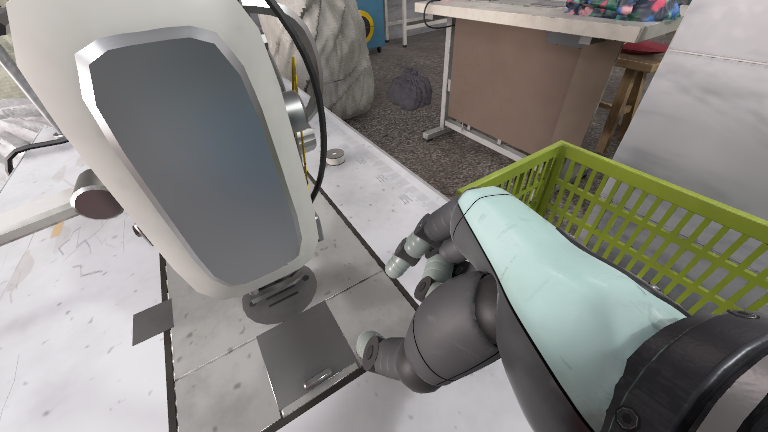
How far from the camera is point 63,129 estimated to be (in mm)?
85

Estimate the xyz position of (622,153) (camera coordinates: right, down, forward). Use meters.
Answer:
(0.635, -0.166, 0.799)

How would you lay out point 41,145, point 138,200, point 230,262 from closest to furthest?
1. point 138,200
2. point 230,262
3. point 41,145

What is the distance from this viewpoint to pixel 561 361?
2.56 inches

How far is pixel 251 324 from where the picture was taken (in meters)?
0.22

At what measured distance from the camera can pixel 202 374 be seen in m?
0.20

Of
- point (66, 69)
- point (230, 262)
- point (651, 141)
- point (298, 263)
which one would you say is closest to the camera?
point (66, 69)

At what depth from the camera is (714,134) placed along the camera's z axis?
63.8 centimetres

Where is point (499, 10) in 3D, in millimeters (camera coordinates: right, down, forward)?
(474, -843, 1231)

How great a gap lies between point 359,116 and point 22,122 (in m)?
1.77

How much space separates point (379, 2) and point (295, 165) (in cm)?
419.5

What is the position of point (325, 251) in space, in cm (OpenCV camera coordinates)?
(-5.4, 3.3, 27.5)

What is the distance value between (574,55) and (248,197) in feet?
4.78

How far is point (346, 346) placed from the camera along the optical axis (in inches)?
8.13

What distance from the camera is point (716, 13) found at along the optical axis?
572 millimetres

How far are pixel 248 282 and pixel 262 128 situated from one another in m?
0.08

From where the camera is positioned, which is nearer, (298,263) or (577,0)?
(298,263)

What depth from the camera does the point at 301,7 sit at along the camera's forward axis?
5.841ft

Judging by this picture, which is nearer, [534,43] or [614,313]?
[614,313]

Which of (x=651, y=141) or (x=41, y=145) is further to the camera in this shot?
(x=651, y=141)

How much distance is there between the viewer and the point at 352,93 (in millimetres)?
2197

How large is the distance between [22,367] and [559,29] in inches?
55.89
